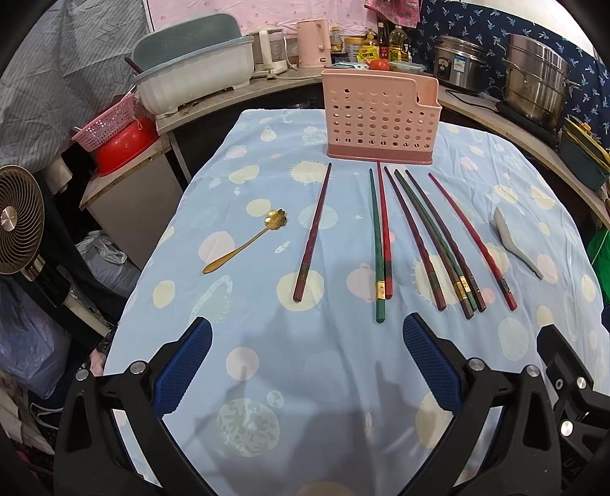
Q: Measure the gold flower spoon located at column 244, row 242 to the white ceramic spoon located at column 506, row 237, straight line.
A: 33.2 centimeters.
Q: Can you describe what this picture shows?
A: A black gripper with blue pads faces a cloth-covered table holding chopsticks, spoons and a pink basket, with kitchen items on the counters behind.
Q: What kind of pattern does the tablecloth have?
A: Scattered round spots in pale colours
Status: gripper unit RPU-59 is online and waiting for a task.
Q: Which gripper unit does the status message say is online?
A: The unit that is online is RPU-59.
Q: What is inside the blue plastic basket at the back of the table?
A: The basket is pink, not blue
